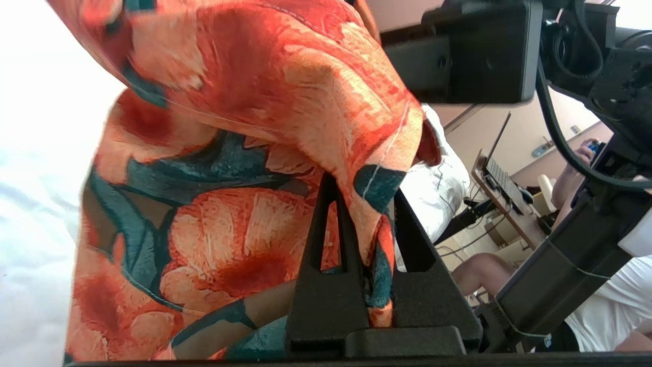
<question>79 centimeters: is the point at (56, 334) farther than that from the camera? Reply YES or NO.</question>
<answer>NO.</answer>
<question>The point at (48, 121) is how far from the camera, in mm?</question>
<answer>437 millimeters.</answer>
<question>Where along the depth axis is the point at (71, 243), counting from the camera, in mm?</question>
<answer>369 millimeters.</answer>
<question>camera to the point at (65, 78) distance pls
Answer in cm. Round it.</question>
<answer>48 centimeters.</answer>
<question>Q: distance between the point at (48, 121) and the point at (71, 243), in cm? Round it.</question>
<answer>19 centimeters.</answer>
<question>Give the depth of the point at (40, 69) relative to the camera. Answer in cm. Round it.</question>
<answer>46 centimeters.</answer>
